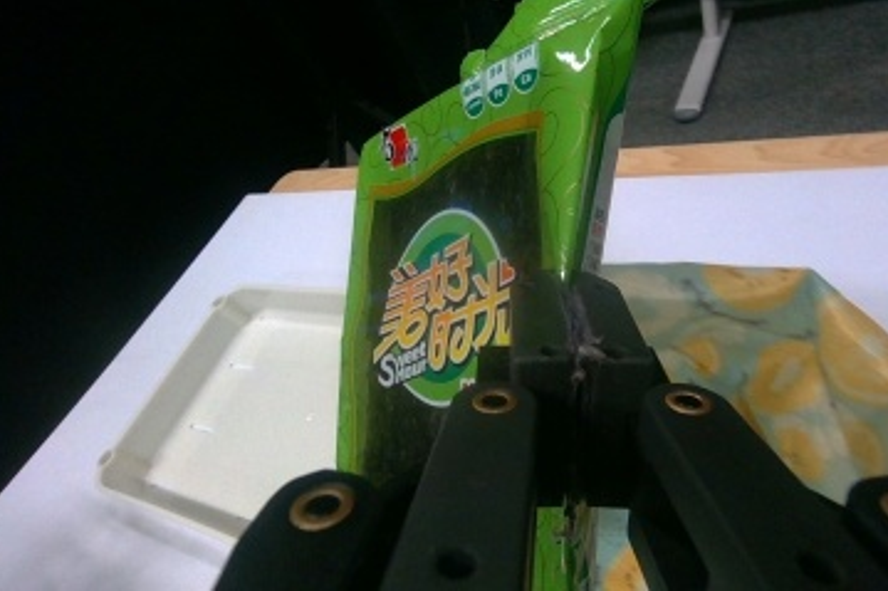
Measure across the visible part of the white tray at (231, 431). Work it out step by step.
True size ≈ 21.4 cm
Edges: (178, 515), (337, 294)
Apparent size = √((337 − 178)² + (515 − 294)²) = 272 px
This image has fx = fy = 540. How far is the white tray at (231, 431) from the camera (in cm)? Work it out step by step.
Distance from the camera = focal length × true size / apparent size = 540 × 21.4 / 272 = 42.5 cm
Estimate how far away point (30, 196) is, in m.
0.918
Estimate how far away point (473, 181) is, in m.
0.149
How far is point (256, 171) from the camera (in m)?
1.353
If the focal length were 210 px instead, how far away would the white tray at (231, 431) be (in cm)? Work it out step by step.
Distance from the camera = focal length × true size / apparent size = 210 × 21.4 / 272 = 16.5 cm
